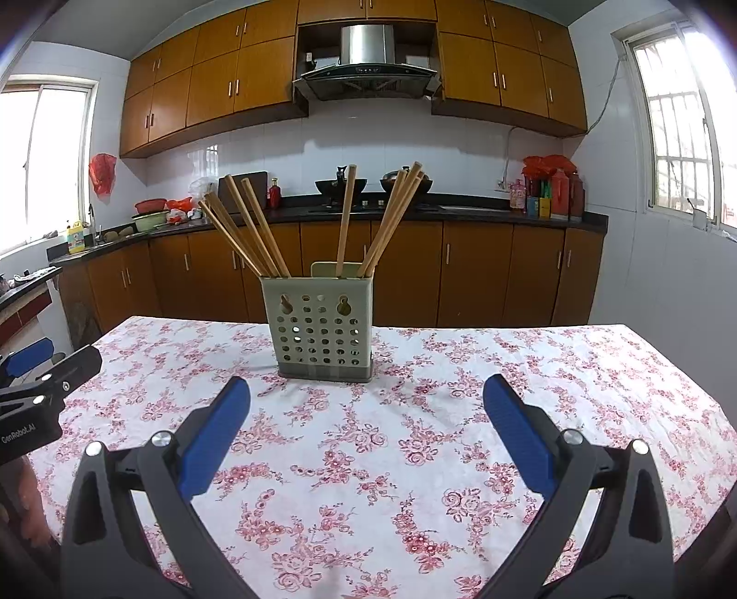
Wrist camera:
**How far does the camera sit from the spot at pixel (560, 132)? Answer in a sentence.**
The distance between the lens and the spot at pixel (560, 132) is 148.7 centimetres.

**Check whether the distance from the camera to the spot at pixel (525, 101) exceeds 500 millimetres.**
Yes

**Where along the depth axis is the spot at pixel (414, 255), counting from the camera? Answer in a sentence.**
The distance from the camera to the spot at pixel (414, 255) is 147.0 centimetres.

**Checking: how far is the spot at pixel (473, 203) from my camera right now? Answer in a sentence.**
Measured from the camera, the spot at pixel (473, 203) is 186.6 centimetres away.

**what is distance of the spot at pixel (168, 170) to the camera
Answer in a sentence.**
Looking through the camera, the spot at pixel (168, 170) is about 183.1 centimetres away.

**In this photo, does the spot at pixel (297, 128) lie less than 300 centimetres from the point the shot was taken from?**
Yes

